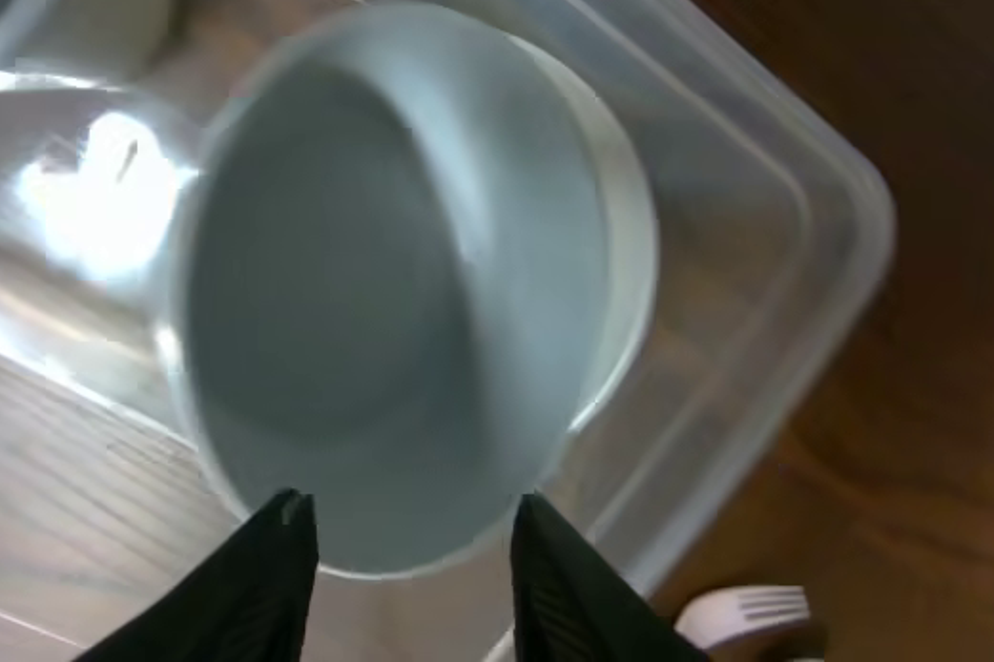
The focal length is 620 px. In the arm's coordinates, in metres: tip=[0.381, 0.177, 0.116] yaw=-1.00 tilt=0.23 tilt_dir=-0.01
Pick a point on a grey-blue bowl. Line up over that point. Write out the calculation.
Grey-blue bowl: at (395, 300)
Where the gripper would land: (364, 347)
Gap right in the image: about 0.010 m
Gap up in the image: about 0.015 m
Image right, in the arm's axes = (cos(yaw), sin(yaw)) = (cos(-1.00), sin(-1.00)) = (0.540, -0.841)
Image up, in the arm's axes = (-sin(yaw), cos(yaw)) = (0.841, 0.540)
Move = gap right * image right + gap up * image up = 0.010 * (0.540, -0.841) + 0.015 * (0.841, 0.540) = (0.018, 0.000) m
New position = tip + move = (0.381, 0.177) + (0.018, 0.000) = (0.399, 0.177) m
Length of the move = sqrt(0.018^2 + 0.000^2) = 0.018 m
Lined up to begin with (within 0.02 m)? 0.018 < 0.02, so yes
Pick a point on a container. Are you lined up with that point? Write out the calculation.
Container: at (832, 187)
Where the gripper would land: (364, 347)
Gap right in the image: about 0.170 m
Gap up in the image: about 0.051 m
Image right, in the arm's axes = (cos(yaw), sin(yaw)) = (cos(-1.00), sin(-1.00)) = (0.540, -0.841)
Image up, in the arm's axes = (-sin(yaw), cos(yaw)) = (0.841, 0.540)
Move = gap right * image right + gap up * image up = 0.170 * (0.540, -0.841) + 0.051 * (0.841, 0.540) = (0.135, -0.115) m
New position = tip + move = (0.381, 0.177) + (0.135, -0.115) = (0.516, 0.062) m
Length of the move = sqrt(0.135^2 + (-0.115)^2) = 0.177 m
Lined up (within 0.02 m)? 0.177 >= 0.02, so no
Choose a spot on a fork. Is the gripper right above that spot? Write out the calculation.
Fork: at (746, 605)
Where the gripper would land: (364, 347)
Gap right in the image: about 0.167 m
Gap up in the image: about -0.129 m
Image right, in the arm's axes = (cos(yaw), sin(yaw)) = (cos(-1.00), sin(-1.00)) = (0.540, -0.841)
Image up, in the arm's axes = (-sin(yaw), cos(yaw)) = (0.841, 0.540)
Move = gap right * image right + gap up * image up = 0.167 * (0.540, -0.841) + (-0.129) * (0.841, 0.540) = (-0.018, -0.210) m
New position = tip + move = (0.381, 0.177) + (-0.018, -0.210) = (0.363, -0.033) m
Length of the move = sqrt((-0.018)^2 + (-0.210)^2) = 0.211 m
Lined up (within 0.02 m)? 0.211 >= 0.02, so no
